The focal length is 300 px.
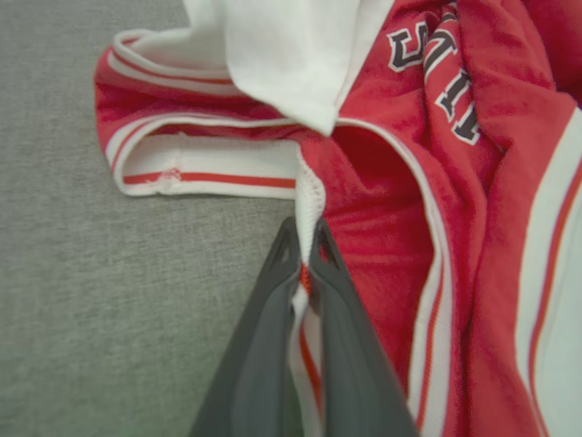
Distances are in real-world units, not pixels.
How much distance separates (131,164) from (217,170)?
0.03 meters

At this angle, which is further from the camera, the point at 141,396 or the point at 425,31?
the point at 425,31

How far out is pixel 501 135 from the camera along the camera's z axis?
0.394 ft

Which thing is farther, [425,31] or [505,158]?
[425,31]

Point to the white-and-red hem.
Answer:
[304, 243]

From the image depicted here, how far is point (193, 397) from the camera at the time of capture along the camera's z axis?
79 millimetres

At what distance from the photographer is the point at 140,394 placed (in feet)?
0.25

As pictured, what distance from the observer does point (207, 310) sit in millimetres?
89

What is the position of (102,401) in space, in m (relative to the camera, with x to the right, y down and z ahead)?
(-0.048, 0.047, 0.075)

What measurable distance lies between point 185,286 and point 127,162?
4.8cm

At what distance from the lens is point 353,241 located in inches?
4.03

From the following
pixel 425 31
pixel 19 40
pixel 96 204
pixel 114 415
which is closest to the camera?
pixel 114 415

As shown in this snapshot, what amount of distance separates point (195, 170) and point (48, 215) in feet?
0.16

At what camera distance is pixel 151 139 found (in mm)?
105

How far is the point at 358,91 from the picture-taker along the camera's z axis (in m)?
0.14

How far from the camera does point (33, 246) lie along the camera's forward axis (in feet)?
0.29

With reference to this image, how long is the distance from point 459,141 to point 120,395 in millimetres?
148

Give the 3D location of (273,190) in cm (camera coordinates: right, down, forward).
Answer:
(-0.6, -1.1, 11.0)
